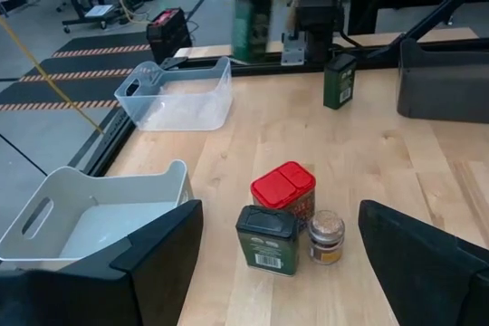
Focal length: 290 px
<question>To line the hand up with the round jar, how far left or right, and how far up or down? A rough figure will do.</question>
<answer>6 cm to the right and 11 cm down, roughly.</answer>
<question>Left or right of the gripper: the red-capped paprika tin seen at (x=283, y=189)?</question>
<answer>From what I can see, right.</answer>
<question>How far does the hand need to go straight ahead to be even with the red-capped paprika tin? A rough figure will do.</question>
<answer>It's 19 cm.</answer>
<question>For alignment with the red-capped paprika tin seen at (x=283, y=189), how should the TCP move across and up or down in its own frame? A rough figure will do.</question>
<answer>The sideways and vertical offset from the gripper's axis to the red-capped paprika tin seen at (x=283, y=189) is 2 cm to the right and 8 cm down.</answer>
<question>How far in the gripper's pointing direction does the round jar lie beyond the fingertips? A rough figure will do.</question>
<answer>17 cm ahead.</answer>
